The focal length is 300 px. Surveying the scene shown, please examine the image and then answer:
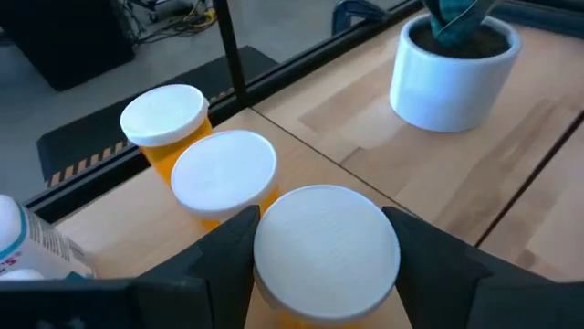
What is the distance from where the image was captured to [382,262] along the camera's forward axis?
8.5cm

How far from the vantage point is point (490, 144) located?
0.862 feet

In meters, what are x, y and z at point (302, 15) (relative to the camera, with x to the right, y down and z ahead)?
(0.068, -1.311, 2.536)

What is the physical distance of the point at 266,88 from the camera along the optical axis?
334 mm

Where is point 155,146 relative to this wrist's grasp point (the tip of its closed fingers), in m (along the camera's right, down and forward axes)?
(-0.080, -0.029, 0.037)

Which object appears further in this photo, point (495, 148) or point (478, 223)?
point (495, 148)

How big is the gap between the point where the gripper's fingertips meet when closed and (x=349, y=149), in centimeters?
17.3

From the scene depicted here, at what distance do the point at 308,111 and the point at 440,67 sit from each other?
132 mm

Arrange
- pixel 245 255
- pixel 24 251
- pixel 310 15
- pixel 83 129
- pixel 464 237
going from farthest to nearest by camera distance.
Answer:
pixel 310 15 > pixel 83 129 > pixel 464 237 > pixel 24 251 > pixel 245 255

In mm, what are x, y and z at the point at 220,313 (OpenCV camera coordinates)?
(-17, 33, 67)

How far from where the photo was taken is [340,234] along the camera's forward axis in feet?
0.296

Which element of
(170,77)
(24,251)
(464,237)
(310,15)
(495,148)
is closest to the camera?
(24,251)

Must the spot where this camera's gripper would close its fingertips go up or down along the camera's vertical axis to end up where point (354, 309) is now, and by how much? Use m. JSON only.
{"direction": "down", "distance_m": 0.019}

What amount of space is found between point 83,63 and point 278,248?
2570mm

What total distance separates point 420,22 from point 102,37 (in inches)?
96.08

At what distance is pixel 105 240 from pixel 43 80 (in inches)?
106.88

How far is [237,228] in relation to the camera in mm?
85

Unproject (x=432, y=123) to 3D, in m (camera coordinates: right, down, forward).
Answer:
(0.127, -0.040, 0.273)

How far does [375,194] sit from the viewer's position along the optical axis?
239 millimetres

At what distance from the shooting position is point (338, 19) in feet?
1.388

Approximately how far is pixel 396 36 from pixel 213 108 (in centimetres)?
27.0

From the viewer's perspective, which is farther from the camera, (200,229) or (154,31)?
(154,31)

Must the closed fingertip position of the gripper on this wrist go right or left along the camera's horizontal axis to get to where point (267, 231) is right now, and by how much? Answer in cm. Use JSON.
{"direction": "left", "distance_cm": 1.8}

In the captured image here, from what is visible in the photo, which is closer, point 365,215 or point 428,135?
point 365,215

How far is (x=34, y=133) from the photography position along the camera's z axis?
1.746 m

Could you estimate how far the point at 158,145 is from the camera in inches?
5.75

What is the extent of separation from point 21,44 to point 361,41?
7.752 ft
